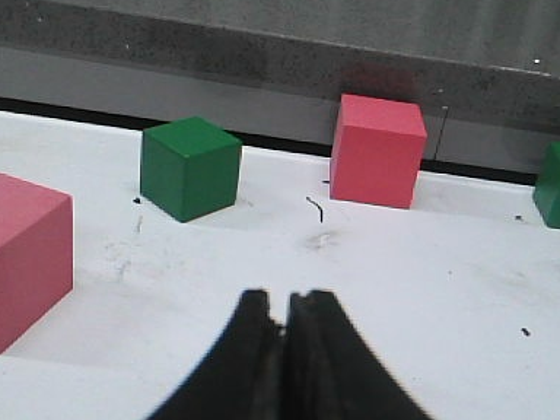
Between pixel x=29, y=75 and pixel x=191, y=283, which is nearer the lens?
pixel x=191, y=283
dist pixel x=336, y=232 to the pink cube at x=379, y=148?
approx. 6.9 cm
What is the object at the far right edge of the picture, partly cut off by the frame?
A green block.
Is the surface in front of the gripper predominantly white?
Yes, it is.
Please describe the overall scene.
Several red and green blocks rest on a white surface that bears a few dark marks and scuffs. A grey, ledge-like structure runs along the back of the scene. The dark, blurred tips of a gripper are visible at the bottom of the view.
